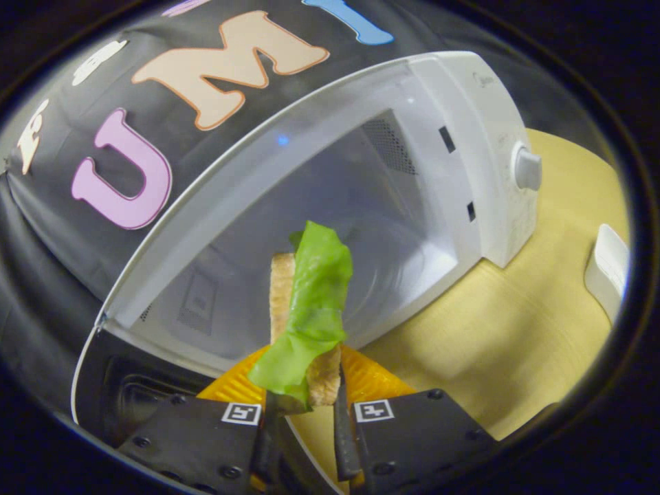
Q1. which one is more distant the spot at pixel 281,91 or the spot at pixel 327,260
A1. The spot at pixel 281,91

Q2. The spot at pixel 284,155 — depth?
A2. 11.0 cm

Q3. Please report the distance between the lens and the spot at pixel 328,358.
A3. 10.1 cm

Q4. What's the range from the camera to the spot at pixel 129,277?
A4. 10.7 cm

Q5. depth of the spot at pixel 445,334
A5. 20.6 cm

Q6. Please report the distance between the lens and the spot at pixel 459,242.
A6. 20.1 cm

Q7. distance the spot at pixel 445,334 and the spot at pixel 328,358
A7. 17.5 cm

